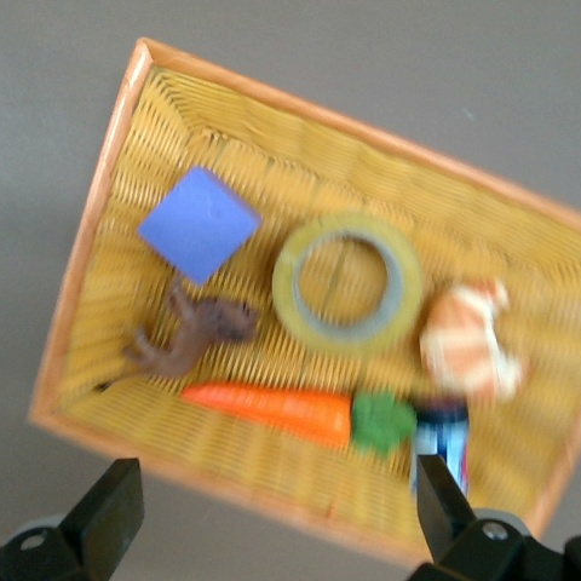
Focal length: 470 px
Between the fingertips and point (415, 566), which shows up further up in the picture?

In the picture, the fingertips appear further up.

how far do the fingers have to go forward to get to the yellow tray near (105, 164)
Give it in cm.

16.2 cm from the fingertips.

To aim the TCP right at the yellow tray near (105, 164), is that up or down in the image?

Camera frame says up.

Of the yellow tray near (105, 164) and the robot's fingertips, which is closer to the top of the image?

The yellow tray near (105, 164) is nearer the top of the image than the robot's fingertips.

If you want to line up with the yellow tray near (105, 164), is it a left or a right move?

I'd say left.

